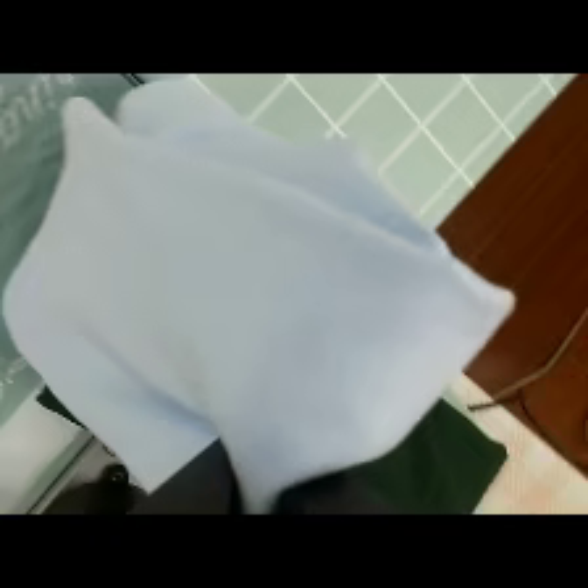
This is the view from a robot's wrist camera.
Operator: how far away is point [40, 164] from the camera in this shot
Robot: 408 millimetres.
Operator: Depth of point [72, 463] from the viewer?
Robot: 469 millimetres.
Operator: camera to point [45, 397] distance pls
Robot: 452 millimetres.
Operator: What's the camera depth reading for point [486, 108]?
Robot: 509 millimetres.
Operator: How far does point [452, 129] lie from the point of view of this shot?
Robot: 504 millimetres.
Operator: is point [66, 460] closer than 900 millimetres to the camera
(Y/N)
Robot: Y.
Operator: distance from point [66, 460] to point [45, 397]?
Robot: 55 millimetres.
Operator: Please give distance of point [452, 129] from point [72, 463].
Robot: 412 millimetres.
